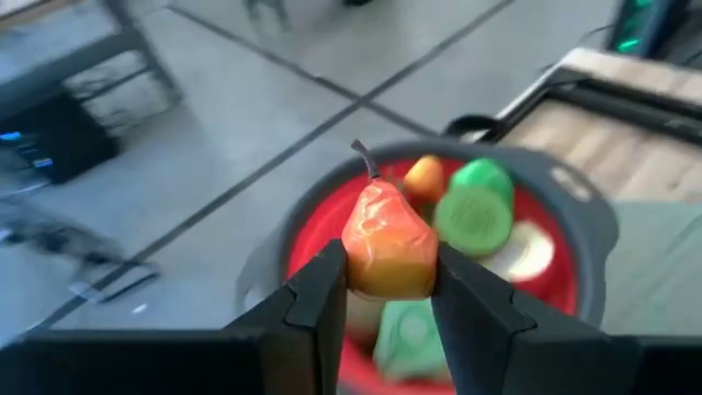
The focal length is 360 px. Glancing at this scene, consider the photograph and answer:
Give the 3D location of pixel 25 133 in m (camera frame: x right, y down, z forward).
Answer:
(-1.918, -0.390, 2.056)

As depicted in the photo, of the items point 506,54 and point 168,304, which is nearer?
point 168,304

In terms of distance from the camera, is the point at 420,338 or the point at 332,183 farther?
the point at 332,183

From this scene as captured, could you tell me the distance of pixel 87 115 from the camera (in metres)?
2.20

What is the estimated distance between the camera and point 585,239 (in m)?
0.21

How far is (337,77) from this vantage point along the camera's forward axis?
2.55 metres

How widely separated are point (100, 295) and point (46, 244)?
370mm

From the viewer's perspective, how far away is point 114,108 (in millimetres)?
2599

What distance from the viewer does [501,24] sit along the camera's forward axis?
2619 mm

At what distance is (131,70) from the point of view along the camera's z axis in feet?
8.76

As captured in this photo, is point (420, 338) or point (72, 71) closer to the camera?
point (420, 338)

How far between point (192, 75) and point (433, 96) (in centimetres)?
204.0

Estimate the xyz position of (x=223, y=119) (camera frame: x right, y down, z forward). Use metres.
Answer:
(-0.898, -0.558, 2.446)

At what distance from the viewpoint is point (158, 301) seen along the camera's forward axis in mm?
1553

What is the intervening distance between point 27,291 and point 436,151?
88.03 inches

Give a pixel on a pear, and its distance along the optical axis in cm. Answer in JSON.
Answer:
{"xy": [389, 240], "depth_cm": 9.2}

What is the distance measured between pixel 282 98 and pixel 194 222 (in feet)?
3.57

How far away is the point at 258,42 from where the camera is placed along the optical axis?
3179 mm
